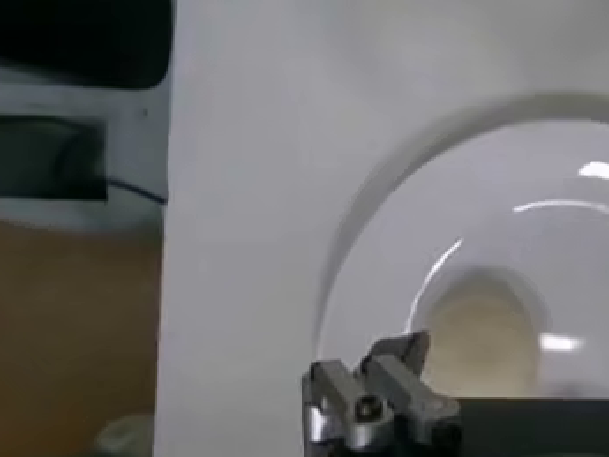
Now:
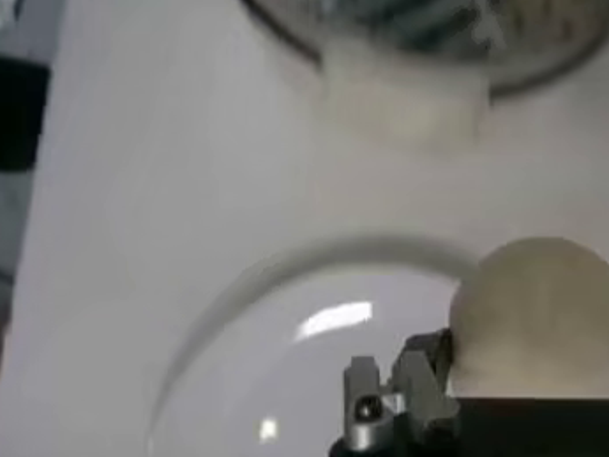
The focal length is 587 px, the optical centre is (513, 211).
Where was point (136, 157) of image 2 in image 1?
[282, 5]
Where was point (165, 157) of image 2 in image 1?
[312, 4]
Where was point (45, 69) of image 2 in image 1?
out of view
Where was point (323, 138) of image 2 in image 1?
out of view
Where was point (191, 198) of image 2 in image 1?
[345, 50]
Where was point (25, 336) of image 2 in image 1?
[189, 208]
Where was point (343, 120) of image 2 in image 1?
out of view
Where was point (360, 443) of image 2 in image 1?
on the gripper
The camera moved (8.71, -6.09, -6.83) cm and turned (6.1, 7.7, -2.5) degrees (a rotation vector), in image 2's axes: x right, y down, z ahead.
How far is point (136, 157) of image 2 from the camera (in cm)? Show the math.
Same point in image 1: (282, 5)
Lens distortion: small
Without the rotation = (282, 5) rotated by (-6.1, -7.7, 2.5) degrees = (203, 51)
Shift in y = 51 − 157 = -106 px
Pixels from centre = 51 − 211 = -160 px
Depth = (focal length × move down − pixels from centre × move ahead) ÷ shift = (587 × (-6.09) − (-160) × (-6.83)) ÷ (-106) = (-3574.83 − 1092.8) ÷ (-106) = -4667.63 ÷ (-106) = 44.0 cm
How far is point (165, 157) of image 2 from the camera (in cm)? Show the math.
Same point in image 1: (312, 4)
Lens distortion: small
Without the rotation = (312, 4) rotated by (-6.1, -7.7, 2.5) degrees = (236, 52)
Shift in y = 52 − 157 = -105 px
Pixels from centre = 52 − 211 = -159 px
Depth = (focal length × move down − pixels from centre × move ahead) ÷ shift = (587 × (-6.09) − (-159) × (-6.83)) ÷ (-105) = (-3574.83 − 1085.97) ÷ (-105) = -4660.8 ÷ (-105) = 44.4 cm
